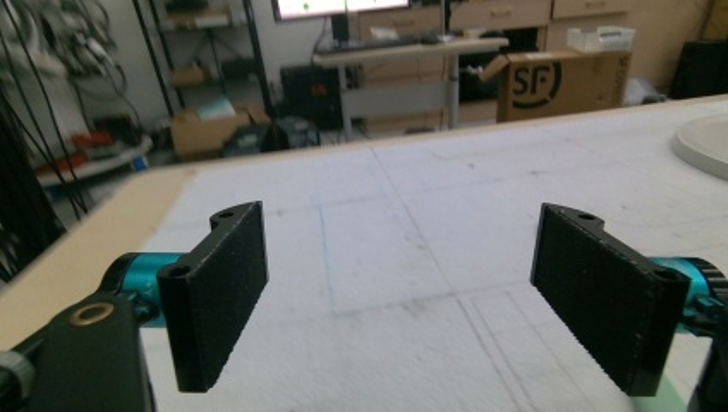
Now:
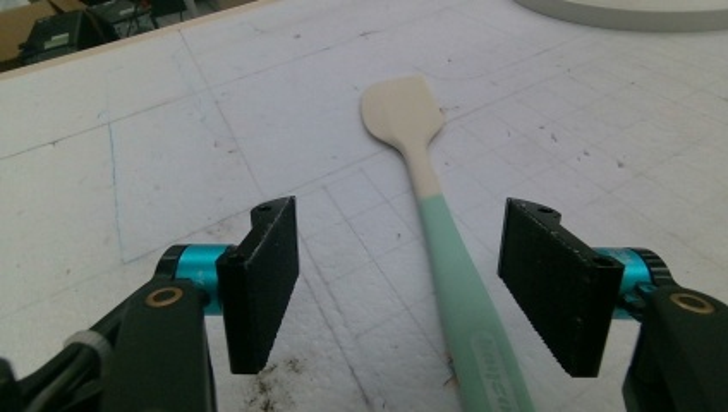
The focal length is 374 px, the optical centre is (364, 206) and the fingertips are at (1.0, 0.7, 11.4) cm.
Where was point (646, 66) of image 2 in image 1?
out of view
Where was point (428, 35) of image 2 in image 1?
[598, 182]
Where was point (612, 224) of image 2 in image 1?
out of view
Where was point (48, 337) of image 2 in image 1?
[278, 356]
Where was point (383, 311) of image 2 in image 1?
out of view
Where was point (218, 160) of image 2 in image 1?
[410, 251]
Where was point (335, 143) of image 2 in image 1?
[515, 258]
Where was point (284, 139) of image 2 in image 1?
[467, 246]
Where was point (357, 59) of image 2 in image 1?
[530, 192]
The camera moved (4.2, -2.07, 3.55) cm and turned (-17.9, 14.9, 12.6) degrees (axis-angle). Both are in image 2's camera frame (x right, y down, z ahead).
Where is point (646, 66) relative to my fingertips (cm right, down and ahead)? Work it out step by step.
In image 1: out of view, so can't triangulate
Depth by eye ≈ 21.4 cm
Right of the camera ≈ 16.3 cm
Down from the camera ≈ -8.1 cm
From the fingertips = (right, down, depth) - fingertips = (16.3, -8.1, 21.4) - (1.0, 0.7, 11.4) = (15.3, -8.8, 10.0) cm
Between the fingers? no
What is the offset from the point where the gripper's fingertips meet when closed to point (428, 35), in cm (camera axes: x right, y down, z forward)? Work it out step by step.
In image 1: (598, 182)
Lens distortion: small
Corrected for the turn = (598, 182) rotated by (17.9, -14.9, -12.6) degrees = (471, 28)
Parallax in x = 471 - 428 = 43 px
Pixels from centre = 471 - 364 = 107 px
Depth = (focal length × move right - pixels from centre × move ahead) / parallax = (374 × 4.2 - 107 × 3.55) / 43 = (1570.8 - 379.85) / 43 = 1190.95 / 43 = 27.7 cm
Right of the camera = (x - centre x) × depth / focal length = (428 - 364) × 27.7 / 374 = 4.7 cm
Down from the camera = (y - centre y) × depth / focal length = (35 - 206) × 27.7 / 374 = -12.7 cm
From the fingertips = (right, down, depth) - fingertips = (4.7, -12.7, 27.7) - (1.0, 0.7, 11.4) = (3.7, -13.4, 16.3) cm
Between the fingers? no
